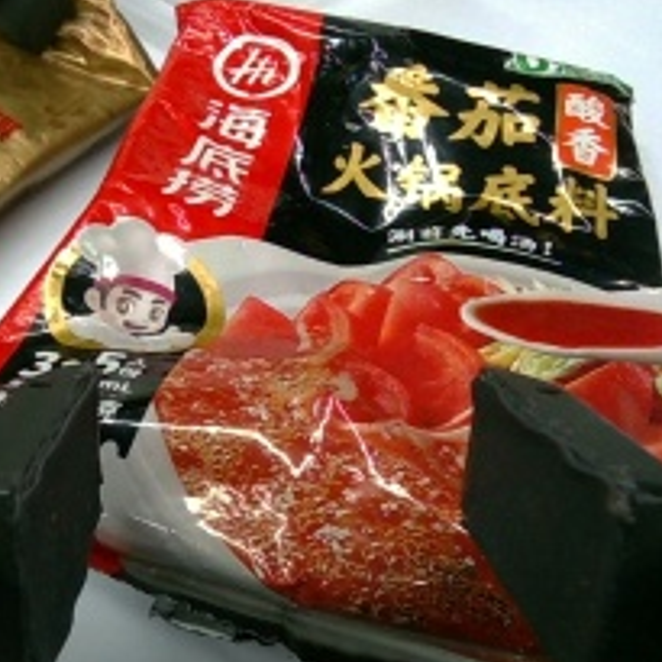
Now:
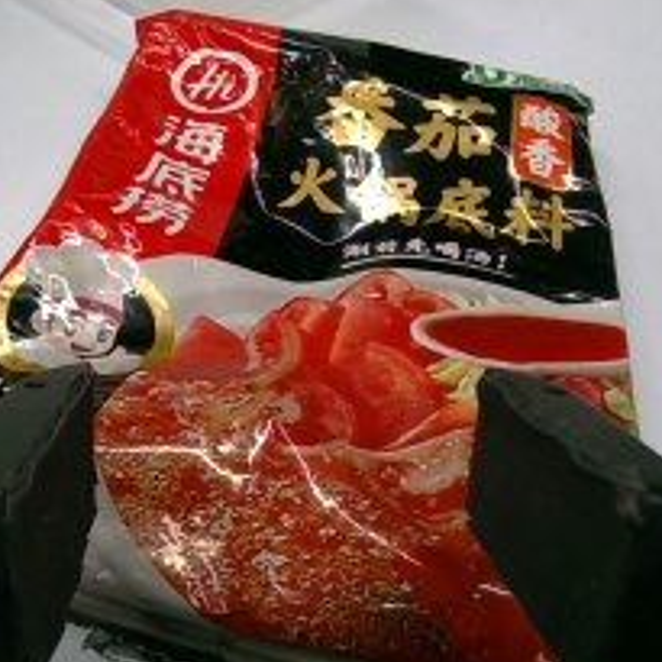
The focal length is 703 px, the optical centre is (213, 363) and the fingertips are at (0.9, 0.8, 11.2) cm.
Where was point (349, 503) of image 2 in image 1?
[410, 479]
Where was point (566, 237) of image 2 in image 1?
[611, 225]
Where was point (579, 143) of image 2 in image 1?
[623, 133]
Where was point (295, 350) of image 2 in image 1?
[345, 332]
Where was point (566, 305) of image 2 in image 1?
[613, 292]
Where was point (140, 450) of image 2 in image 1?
[201, 425]
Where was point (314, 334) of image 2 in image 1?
[363, 317]
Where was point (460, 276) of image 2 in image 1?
[507, 262]
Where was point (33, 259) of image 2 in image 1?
[86, 238]
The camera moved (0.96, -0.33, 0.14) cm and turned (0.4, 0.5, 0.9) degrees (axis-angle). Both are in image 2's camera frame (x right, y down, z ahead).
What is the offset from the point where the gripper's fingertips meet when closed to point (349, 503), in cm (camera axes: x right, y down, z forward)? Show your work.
Same point in image 1: (410, 479)
Lens distortion: small
With the camera's turn undone = (410, 479) rotated by (-0.4, -0.5, -0.9) degrees = (405, 481)
Parallax in x = 405 - 349 = 56 px
Pixels from centre = 405 - 213 = 192 px
Depth = (focal length * move right - pixels from centre * move ahead) / parallax = (703 * 0.96 - 192 * 0.14) / 56 = (674.88 - 26.88) / 56 = 648 / 56 = 11.6 cm
Right of the camera = (x - centre x) * depth / focal length = (349 - 213) * 11.6 / 703 = 2.2 cm
Down from the camera = (y - centre y) * depth / focal length = (503 - 363) * 11.6 / 703 = 2.3 cm
From the fingertips = (right, down, depth) - fingertips = (2.2, 2.3, 11.6) - (0.9, 0.8, 11.2) = (1.3, 1.5, 0.4) cm
Would the fingertips close on that exact spot? maybe
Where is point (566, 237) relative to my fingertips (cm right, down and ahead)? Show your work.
Same point in image 1: (611, 225)
Lens distortion: small
With the camera's turn undone = (611, 225) rotated by (-0.4, -0.5, -0.9) degrees = (600, 225)
Parallax in x = 600 - 566 = 34 px
Pixels from centre = 600 - 213 = 387 px
Depth = (focal length * move right - pixels from centre * move ahead) / parallax = (703 * 0.96 - 387 * 0.14) / 34 = (674.88 - 54.18) / 34 = 620.7 / 34 = 18.3 cm
Right of the camera = (x - centre x) * depth / focal length = (566 - 213) * 18.3 / 703 = 9.2 cm
Down from the camera = (y - centre y) * depth / focal length = (237 - 363) * 18.3 / 703 = -3.3 cm
From the fingertips = (right, down, depth) - fingertips = (9.2, -3.3, 18.3) - (0.9, 0.8, 11.2) = (8.3, -4.1, 7.1) cm
Would the fingertips close on that exact spot? no
